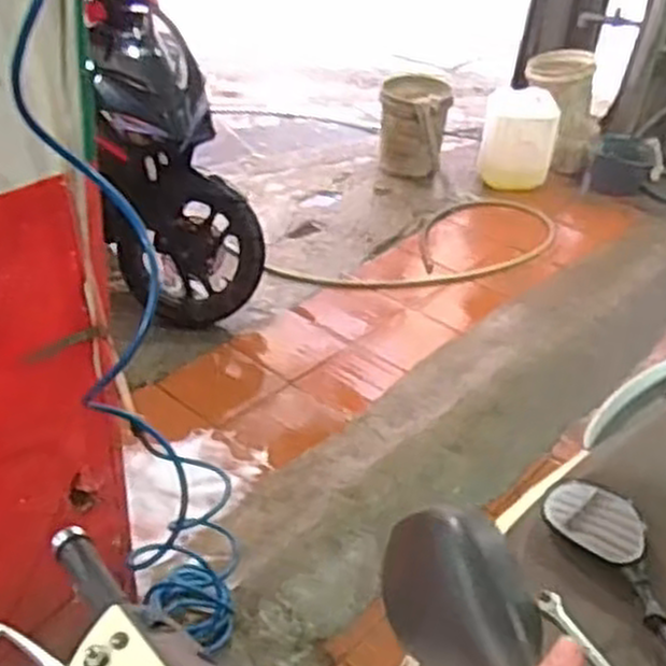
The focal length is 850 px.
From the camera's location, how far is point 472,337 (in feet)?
9.37

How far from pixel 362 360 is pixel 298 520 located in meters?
0.87

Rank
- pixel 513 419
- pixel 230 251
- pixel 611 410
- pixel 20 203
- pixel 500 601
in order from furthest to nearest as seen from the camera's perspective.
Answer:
pixel 230 251 > pixel 513 419 > pixel 611 410 > pixel 20 203 > pixel 500 601

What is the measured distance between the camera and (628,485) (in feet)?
3.51

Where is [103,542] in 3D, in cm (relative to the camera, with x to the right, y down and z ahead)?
(-43.4, 39.9, 155.1)

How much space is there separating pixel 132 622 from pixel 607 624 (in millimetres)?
604

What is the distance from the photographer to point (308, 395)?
104.52 inches

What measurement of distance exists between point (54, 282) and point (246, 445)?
117.9cm

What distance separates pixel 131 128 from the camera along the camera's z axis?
248.9 centimetres

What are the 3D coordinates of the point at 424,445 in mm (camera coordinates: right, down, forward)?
(238, 302, 2262)

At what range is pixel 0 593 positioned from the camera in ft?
4.63

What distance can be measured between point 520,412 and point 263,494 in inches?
31.02

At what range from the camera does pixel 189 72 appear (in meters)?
2.44

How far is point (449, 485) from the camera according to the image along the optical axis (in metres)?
2.16

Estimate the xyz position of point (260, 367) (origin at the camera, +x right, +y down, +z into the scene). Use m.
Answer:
(-0.241, 0.117, 2.798)

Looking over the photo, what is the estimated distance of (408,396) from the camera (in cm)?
252.0

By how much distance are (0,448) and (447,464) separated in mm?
1251

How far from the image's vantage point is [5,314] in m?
1.20

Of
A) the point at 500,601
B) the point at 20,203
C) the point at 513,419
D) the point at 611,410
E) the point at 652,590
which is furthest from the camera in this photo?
the point at 513,419

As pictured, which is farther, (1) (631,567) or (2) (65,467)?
(2) (65,467)

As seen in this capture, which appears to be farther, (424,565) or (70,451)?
(70,451)

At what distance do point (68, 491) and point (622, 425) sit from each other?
0.90m
